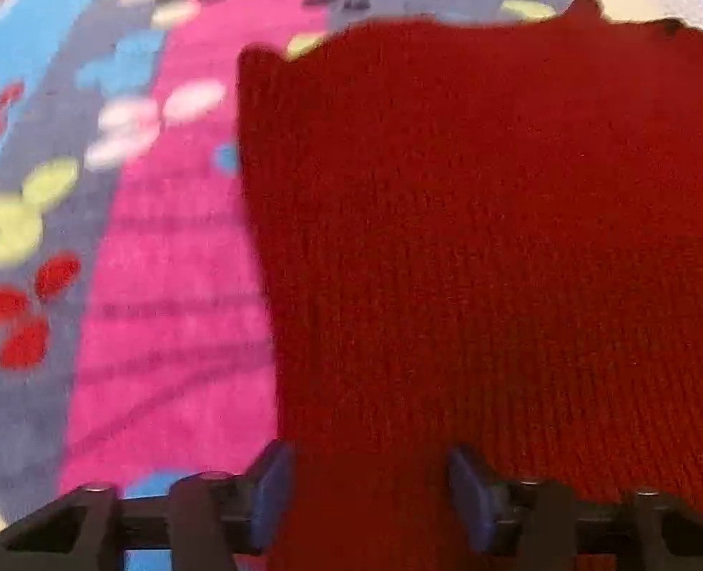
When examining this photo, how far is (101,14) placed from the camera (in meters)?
0.37

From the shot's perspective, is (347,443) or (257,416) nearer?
(347,443)

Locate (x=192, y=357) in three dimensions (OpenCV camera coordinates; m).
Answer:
(-0.063, 0.028, 0.204)

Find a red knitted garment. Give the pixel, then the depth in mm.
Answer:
[569,248], 198 mm

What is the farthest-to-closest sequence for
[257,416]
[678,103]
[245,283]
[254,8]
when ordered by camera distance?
[254,8] → [678,103] → [245,283] → [257,416]

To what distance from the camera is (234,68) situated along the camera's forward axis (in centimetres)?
31.3

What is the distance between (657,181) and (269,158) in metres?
0.18

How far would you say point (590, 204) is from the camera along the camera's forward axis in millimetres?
211

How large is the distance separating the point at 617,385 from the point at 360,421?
0.09 m

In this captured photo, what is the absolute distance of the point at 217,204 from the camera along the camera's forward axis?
24.8 centimetres

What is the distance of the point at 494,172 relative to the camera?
0.22 metres

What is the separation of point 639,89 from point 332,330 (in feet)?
0.76

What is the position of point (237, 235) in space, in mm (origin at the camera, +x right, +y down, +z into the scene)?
(-52, -23, 238)

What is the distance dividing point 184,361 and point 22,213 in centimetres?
14.1

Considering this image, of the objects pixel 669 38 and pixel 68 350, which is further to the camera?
pixel 669 38

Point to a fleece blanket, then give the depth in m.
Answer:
(161, 305), 0.217 m

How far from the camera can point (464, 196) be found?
209 mm

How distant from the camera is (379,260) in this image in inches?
7.77

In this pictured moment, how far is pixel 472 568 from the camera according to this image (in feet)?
0.47
